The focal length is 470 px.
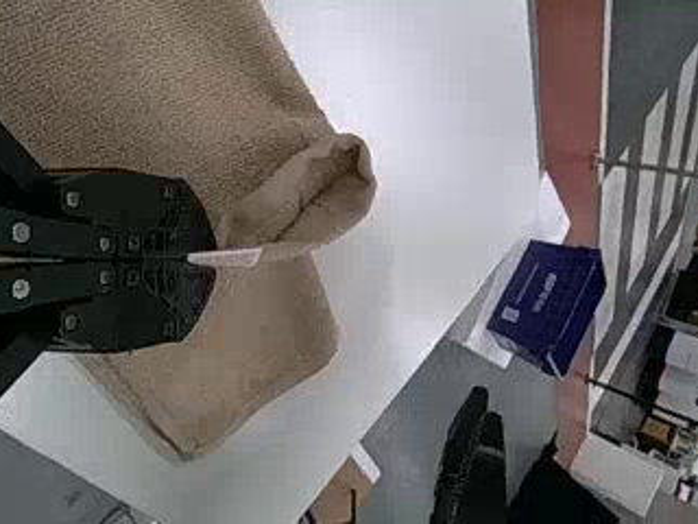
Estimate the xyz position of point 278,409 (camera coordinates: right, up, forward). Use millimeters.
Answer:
(-64, -135, 436)

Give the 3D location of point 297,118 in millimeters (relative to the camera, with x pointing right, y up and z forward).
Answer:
(-36, 101, 335)

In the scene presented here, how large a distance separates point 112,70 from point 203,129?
5.8 cm

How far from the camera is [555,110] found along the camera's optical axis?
282.0 centimetres

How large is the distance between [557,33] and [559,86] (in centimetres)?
30.5

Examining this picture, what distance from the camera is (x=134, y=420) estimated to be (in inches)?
12.82

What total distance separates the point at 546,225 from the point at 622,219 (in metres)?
2.39

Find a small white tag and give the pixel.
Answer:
(225, 258)

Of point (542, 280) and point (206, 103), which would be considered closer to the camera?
point (206, 103)

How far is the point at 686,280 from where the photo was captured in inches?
308.79

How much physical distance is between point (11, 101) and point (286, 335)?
9.08 inches

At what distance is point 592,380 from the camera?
5000mm

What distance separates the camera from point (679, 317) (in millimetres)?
7949

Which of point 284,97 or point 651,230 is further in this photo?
point 651,230

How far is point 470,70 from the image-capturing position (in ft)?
1.59

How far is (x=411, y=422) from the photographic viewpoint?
8.507 feet

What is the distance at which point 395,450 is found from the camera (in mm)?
2572

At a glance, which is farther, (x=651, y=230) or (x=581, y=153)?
(x=651, y=230)
